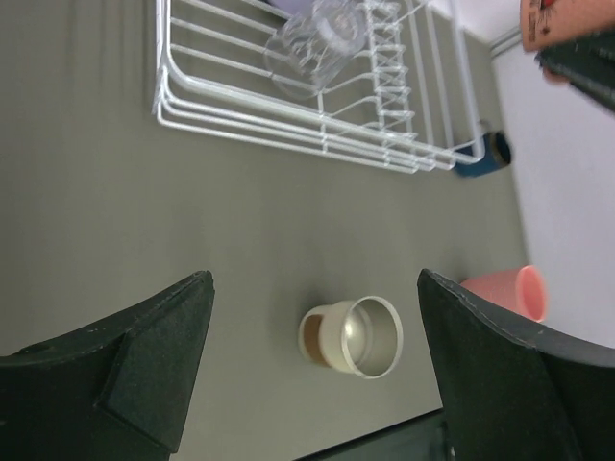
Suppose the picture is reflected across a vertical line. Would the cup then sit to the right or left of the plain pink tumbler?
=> right
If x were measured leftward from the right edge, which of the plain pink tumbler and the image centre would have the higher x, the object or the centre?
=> the centre
